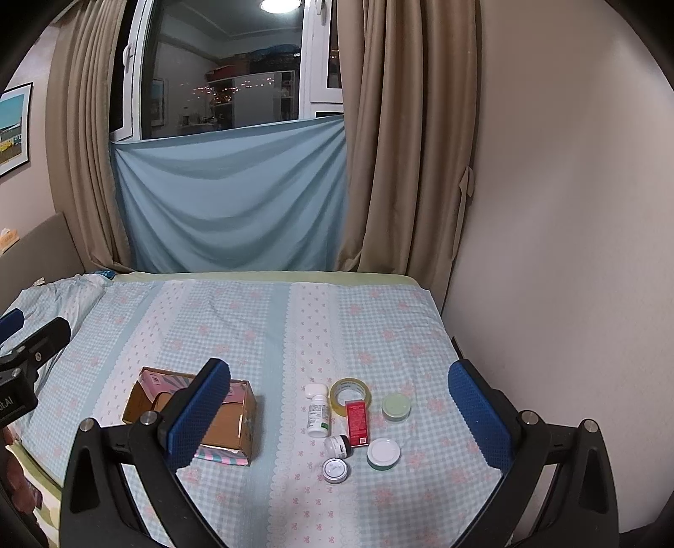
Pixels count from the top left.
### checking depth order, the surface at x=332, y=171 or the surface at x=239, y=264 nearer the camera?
That would be the surface at x=332, y=171.

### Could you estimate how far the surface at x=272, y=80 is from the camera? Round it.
That's 32 inches.

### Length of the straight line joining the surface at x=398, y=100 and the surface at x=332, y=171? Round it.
Around 17 inches, point to point.

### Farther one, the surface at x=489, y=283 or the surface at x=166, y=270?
The surface at x=166, y=270.

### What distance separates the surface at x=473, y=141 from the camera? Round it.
31 inches from the camera.

